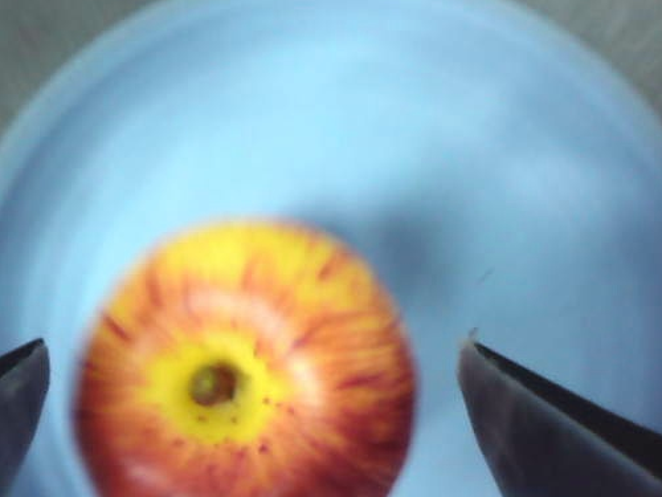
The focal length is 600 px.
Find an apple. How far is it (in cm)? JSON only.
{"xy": [242, 400], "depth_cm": 11.0}
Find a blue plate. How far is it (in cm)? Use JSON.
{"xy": [409, 111], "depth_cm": 18.0}
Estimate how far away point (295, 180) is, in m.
0.18
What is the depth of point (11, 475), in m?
0.11
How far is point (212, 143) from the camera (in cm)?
18.3
